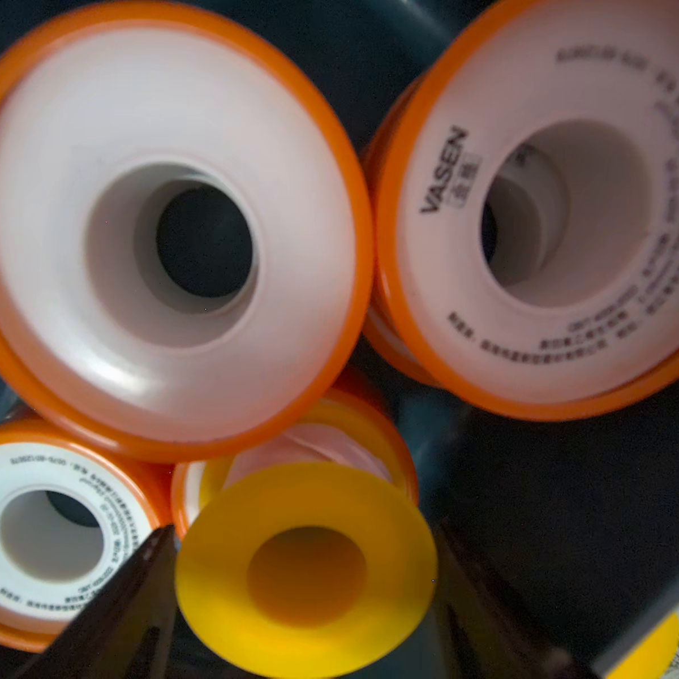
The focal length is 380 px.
Which way, right or left, would the yellow-flanged spool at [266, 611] travel in the picture if someone kicked it straight at the tape? left
If the tape and the yellow-flanged spool traded places, would the tape end up to the left or right of the yellow-flanged spool? right
